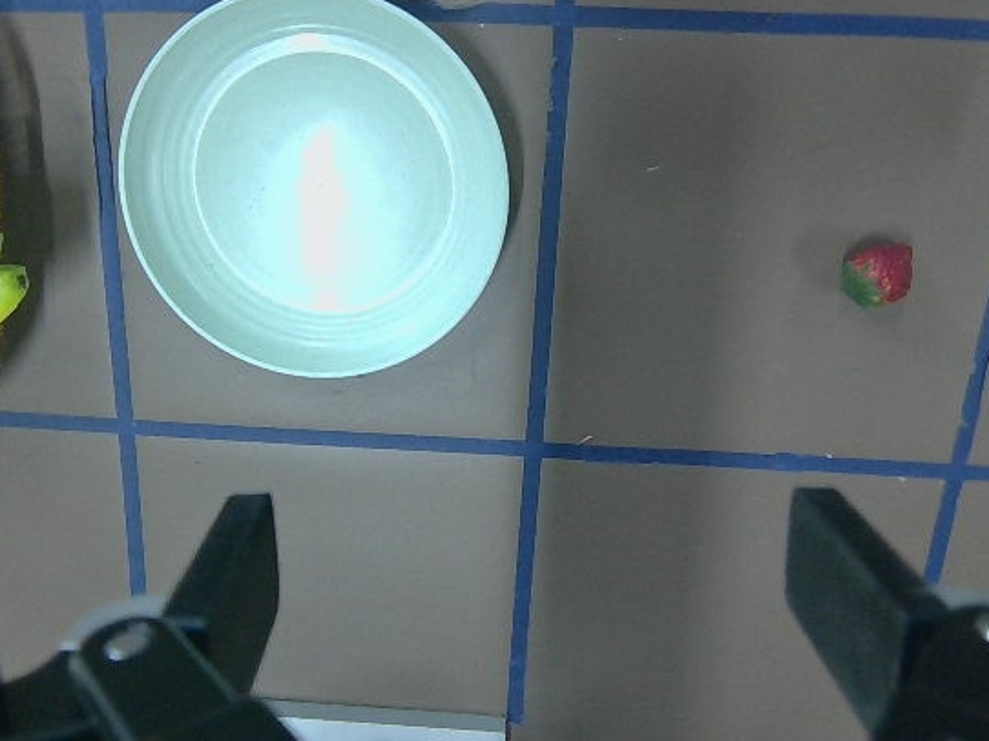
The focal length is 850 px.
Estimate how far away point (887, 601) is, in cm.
11.0
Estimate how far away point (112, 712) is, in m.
0.086
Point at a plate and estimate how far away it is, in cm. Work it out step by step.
Position in the image: (314, 161)
Opposite edges: (119, 180), (506, 180)
Apparent size = 506 − 119 = 387 px
Real size ≈ 19.4 cm
Depth = focal length × real size ÷ apparent size = 850 × 19.4 ÷ 387 = 42.6 cm
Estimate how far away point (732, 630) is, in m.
0.519
